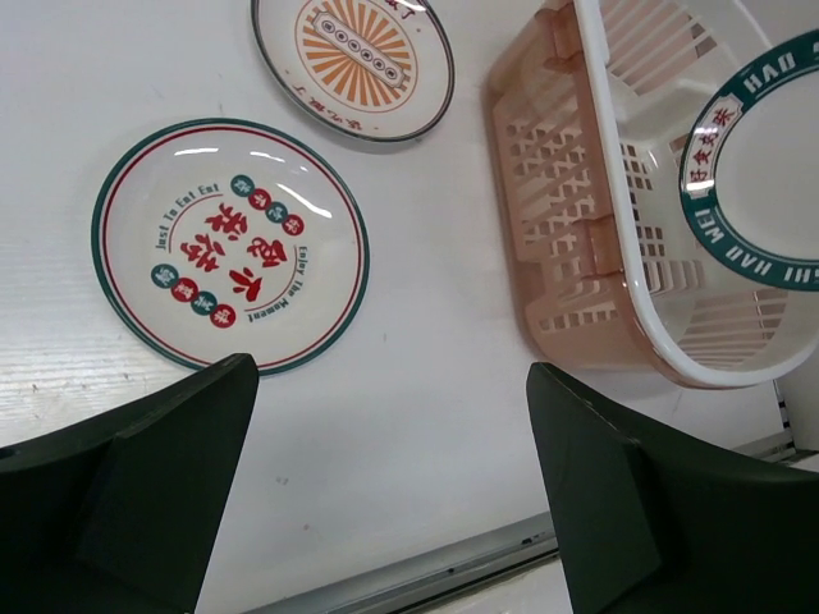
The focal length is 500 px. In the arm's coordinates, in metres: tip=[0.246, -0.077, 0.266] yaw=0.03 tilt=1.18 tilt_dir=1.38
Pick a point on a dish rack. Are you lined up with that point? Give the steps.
Dish rack: pixel (595, 95)
Where the gripper would land, going straight down: (236, 408)
Error right in the picture ≈ 0.210 m
Error up in the picture ≈ 0.233 m
Picture right, in the arm's axes = (cos(yaw), sin(yaw)) = (cos(0.03), sin(0.03)) = (1.000, 0.030)
Picture up, in the arm's axes = (-sin(yaw), cos(yaw)) = (-0.030, 1.000)
Move = error right × picture right + error up × picture up = 0.210 × (1.000, 0.030) + 0.233 × (-0.030, 1.000) = (0.203, 0.239) m
Goal = tip + move = (0.246, -0.077) + (0.203, 0.239) = (0.449, 0.162) m
Length of the move = √(0.203² + 0.239²) = 0.314 m
Lined up (within 0.02 m)? 0.314 ≥ 0.02, so no
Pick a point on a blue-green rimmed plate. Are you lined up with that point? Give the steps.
Blue-green rimmed plate: pixel (228, 236)
Where the gripper would land, going straight down: (236, 408)
Error right in the picture ≈ -0.020 m
Error up in the picture ≈ 0.130 m
Picture right, in the arm's axes = (cos(yaw), sin(yaw)) = (cos(0.03), sin(0.03)) = (1.000, 0.030)
Picture up, in the arm's axes = (-sin(yaw), cos(yaw)) = (-0.030, 1.000)
Move = error right × picture right + error up × picture up = -0.020 × (1.000, 0.030) + 0.130 × (-0.030, 1.000) = (-0.024, 0.129) m
Goal = tip + move = (0.246, -0.077) + (-0.024, 0.129) = (0.222, 0.052) m
Length of the move = √((-0.024)² + 0.129²) = 0.131 m
Lined up (within 0.02 m)? 0.131 ≥ 0.02, so no
